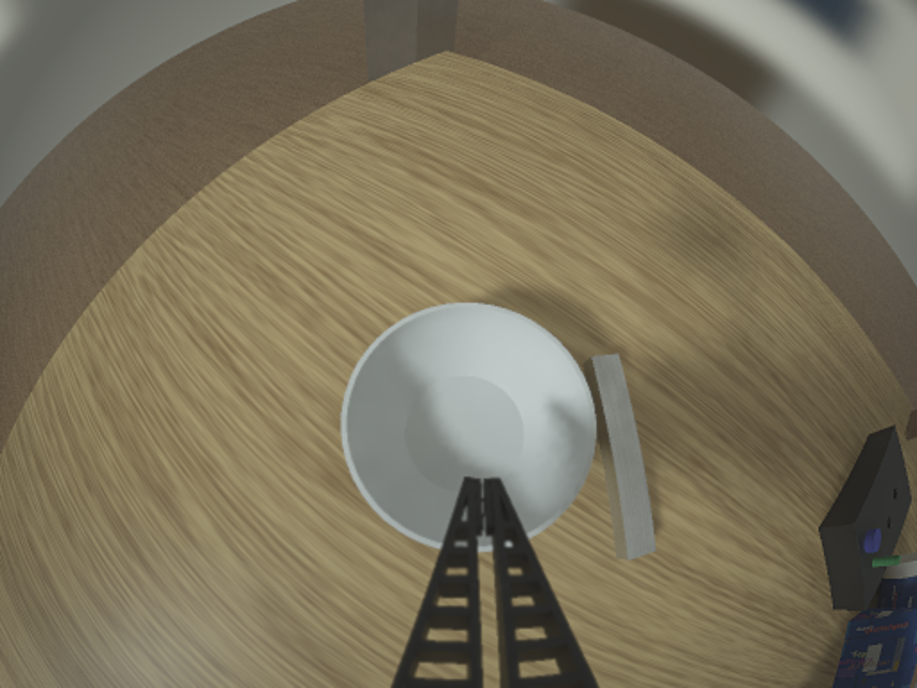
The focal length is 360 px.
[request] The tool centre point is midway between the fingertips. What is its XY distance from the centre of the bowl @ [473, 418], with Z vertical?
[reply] 1.0 inches
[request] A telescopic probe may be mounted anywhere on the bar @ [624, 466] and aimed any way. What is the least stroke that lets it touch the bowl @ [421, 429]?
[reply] 1.0 inches
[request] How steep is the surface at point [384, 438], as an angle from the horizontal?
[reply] 46°
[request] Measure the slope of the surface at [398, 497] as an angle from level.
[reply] 54°
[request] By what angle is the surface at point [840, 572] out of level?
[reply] 90°
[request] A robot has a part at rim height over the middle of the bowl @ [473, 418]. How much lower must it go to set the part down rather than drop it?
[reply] 1.1 inches
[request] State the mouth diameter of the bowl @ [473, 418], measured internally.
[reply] 3.7 inches
